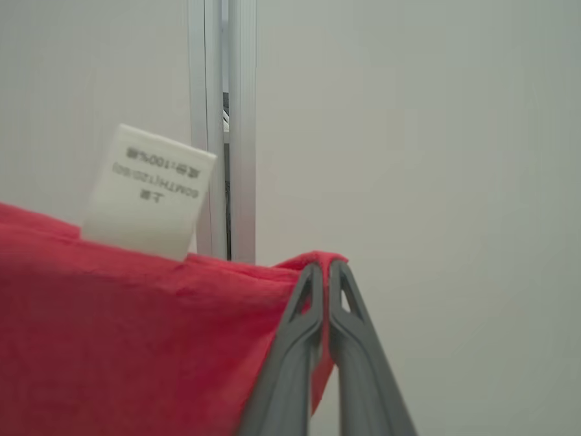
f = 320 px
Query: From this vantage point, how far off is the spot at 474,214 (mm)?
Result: The depth is 393 mm.
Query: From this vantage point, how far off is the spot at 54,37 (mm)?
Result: The depth is 385 mm.
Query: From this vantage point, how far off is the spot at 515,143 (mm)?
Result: The depth is 373 mm.
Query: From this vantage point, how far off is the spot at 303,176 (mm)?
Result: The depth is 397 mm.
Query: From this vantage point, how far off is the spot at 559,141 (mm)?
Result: The depth is 369 mm.
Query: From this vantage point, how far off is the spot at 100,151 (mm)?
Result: The depth is 407 mm.
